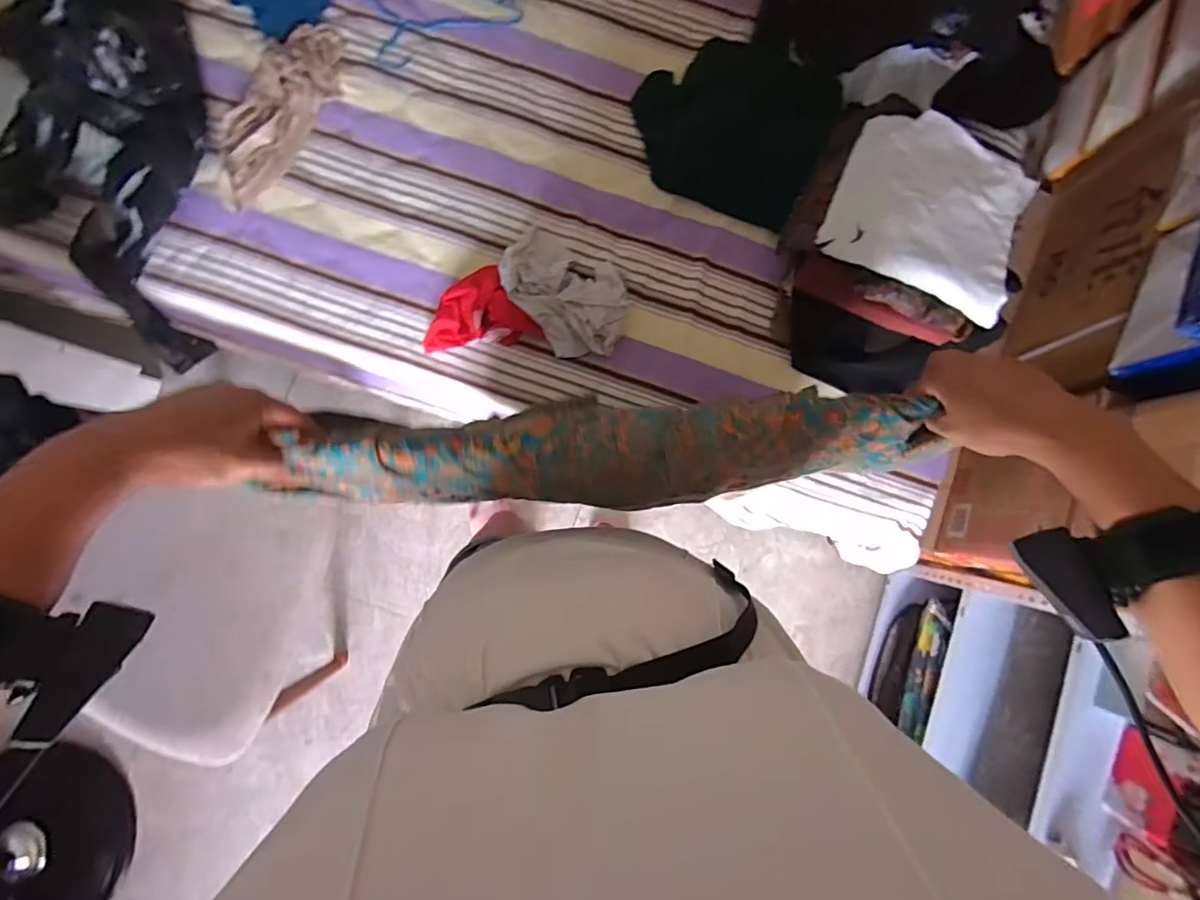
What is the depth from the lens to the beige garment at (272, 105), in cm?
96.9
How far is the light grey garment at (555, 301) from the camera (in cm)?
94.0
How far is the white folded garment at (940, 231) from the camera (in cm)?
82.1
